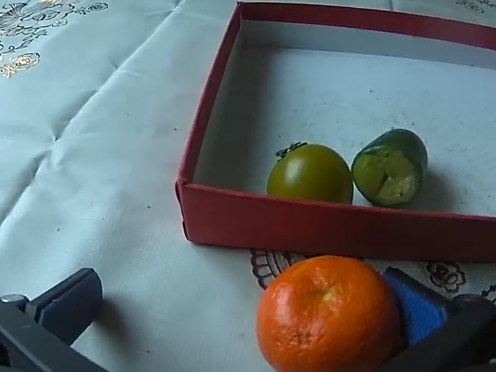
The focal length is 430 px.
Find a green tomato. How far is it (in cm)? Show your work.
Pixel: (307, 171)
Opposite edges: (273, 168), (350, 175)
Span in pixels = sqrt((350 - 273)^2 + (175 - 168)^2) = 77 px
Actual span: about 3.0 cm
Distance from the camera = focal length * actual span / span in pixels = 430 * 3.0 / 77 = 16.8 cm
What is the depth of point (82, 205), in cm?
18.6
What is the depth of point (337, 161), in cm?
16.1
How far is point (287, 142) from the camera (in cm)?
21.7
